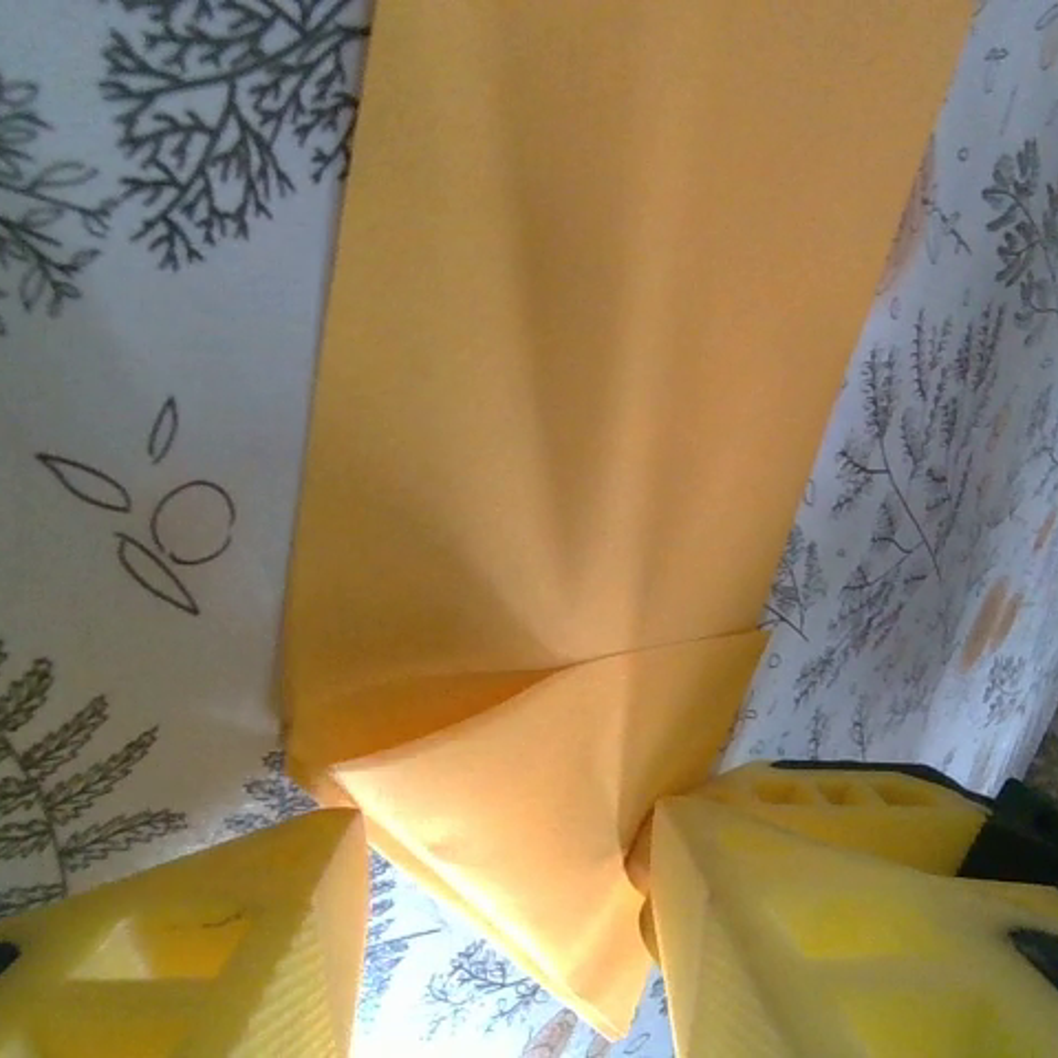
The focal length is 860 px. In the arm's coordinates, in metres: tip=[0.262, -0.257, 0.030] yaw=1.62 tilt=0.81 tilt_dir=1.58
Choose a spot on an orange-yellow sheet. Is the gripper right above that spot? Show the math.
Orange-yellow sheet: at (622, 208)
Spot straight below the gripper: (432, 787)
Error right in the image ~ 0.030 m
Error up in the image ~ 0.062 m
Image right, in the arm's axes = (cos(yaw), sin(yaw)) = (cos(1.62), sin(1.62)) = (-0.049, 0.999)
Image up, in the arm's axes = (-sin(yaw), cos(yaw)) = (-0.999, -0.049)
Move = error right * image right + error up * image up = 0.030 * (-0.049, 0.999) + 0.062 * (-0.999, -0.049) = (-0.063, 0.027) m
New position = tip + move = (0.262, -0.257) + (-0.063, 0.027) = (0.199, -0.230) m
Distance to move = sqrt((-0.063)**2 + 0.027**2) = 0.069 m
Lined up (within 0.02 m)? 0.069 >= 0.02, so no
